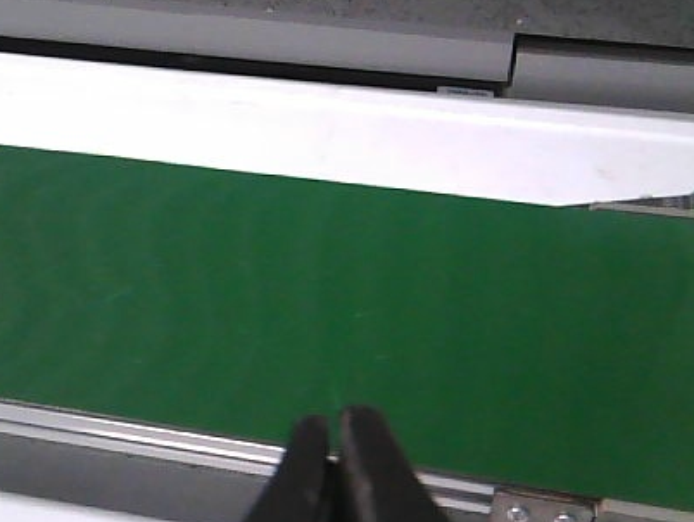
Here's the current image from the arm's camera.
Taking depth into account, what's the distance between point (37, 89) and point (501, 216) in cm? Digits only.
37.0
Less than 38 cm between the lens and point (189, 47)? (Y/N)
N
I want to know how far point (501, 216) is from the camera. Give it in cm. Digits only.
38.4
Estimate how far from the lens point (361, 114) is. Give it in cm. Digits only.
55.2
